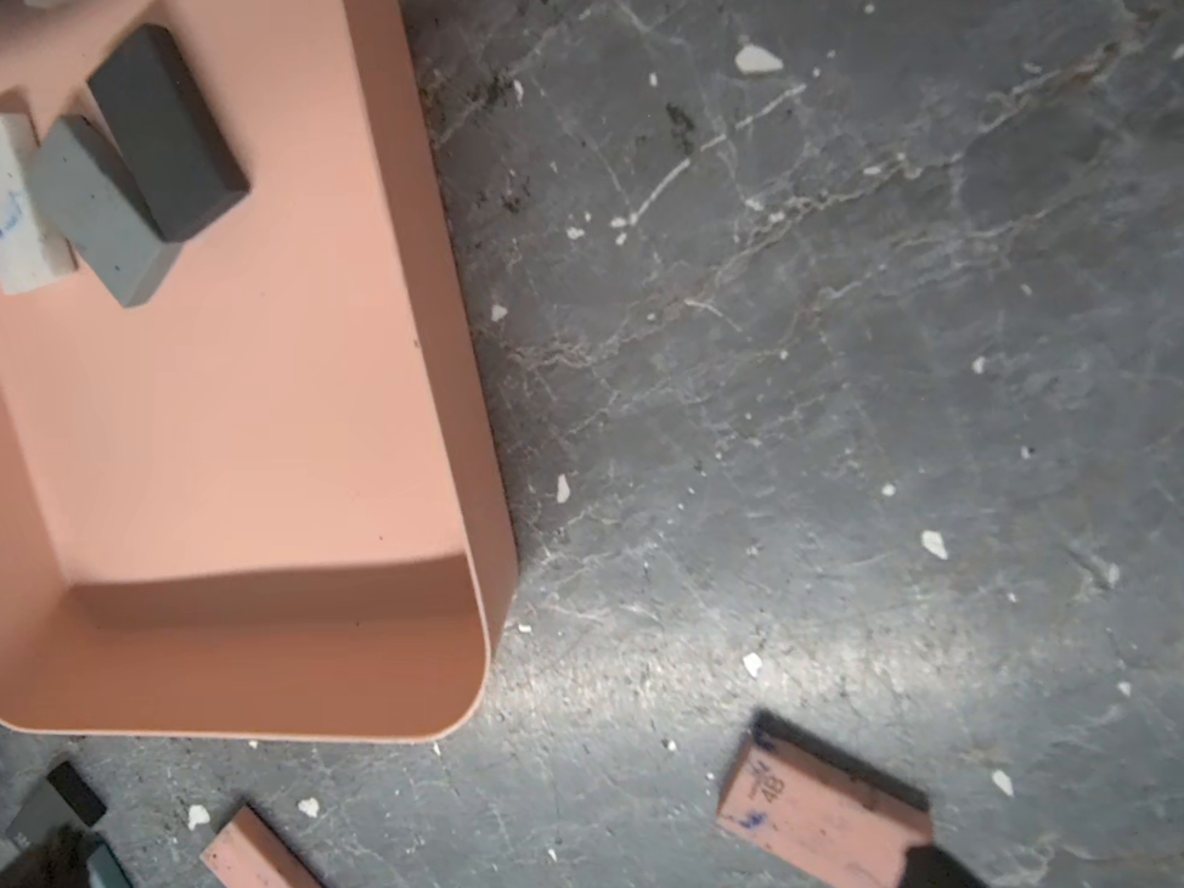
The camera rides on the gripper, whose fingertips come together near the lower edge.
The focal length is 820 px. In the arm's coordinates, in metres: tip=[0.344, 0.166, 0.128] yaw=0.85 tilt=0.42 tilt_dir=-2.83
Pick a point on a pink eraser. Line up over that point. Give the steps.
Pink eraser: pixel (822, 821)
Where the gripper would land: (682, 514)
Offset right in the image ≈ 0.039 m
Offset up in the image ≈ -0.070 m
Image right, in the arm's axes = (cos(yaw), sin(yaw)) = (cos(0.85), sin(0.85)) = (0.660, 0.751)
Image up, in the arm's axes = (-sin(yaw), cos(yaw)) = (-0.751, 0.660)
Move = offset right × image right + offset up × image up = 0.039 × (0.660, 0.751) + (-0.070) × (-0.751, 0.660) = (0.078, -0.017) m
Target = tip + move = (0.344, 0.166) + (0.078, -0.017) = (0.422, 0.149) m
Length of the move = √(0.078² + (-0.017)²) = 0.080 m
Lined up before moving (within 0.02 m)? 0.080 ≥ 0.02, so no
